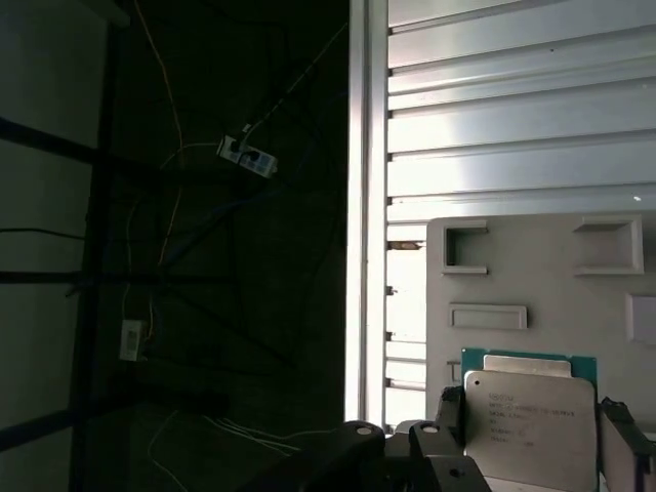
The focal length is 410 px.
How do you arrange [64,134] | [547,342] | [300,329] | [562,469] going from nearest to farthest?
1. [562,469]
2. [547,342]
3. [300,329]
4. [64,134]

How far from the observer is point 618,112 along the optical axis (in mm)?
292

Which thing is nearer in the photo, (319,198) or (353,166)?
(353,166)

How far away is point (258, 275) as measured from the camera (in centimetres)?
119.5

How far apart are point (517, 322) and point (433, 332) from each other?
0.063m

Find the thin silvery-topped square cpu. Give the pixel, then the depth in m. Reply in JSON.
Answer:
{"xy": [528, 405], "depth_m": 0.147}

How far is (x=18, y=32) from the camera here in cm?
114.7

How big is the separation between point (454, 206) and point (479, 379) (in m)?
0.201

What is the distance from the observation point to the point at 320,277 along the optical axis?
1121mm

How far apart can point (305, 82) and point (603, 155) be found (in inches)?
40.17

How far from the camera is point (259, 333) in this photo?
1.171 meters

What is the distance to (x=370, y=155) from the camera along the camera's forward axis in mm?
360

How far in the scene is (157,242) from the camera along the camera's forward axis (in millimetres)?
1359

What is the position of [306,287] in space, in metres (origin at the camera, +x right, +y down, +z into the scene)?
(-0.054, 0.093, 1.132)

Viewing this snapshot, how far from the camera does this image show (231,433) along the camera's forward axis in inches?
45.54

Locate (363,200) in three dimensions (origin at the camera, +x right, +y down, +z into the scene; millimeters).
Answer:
(32, -46, 353)

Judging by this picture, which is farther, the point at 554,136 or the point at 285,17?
the point at 285,17

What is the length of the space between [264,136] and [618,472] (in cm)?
120.9
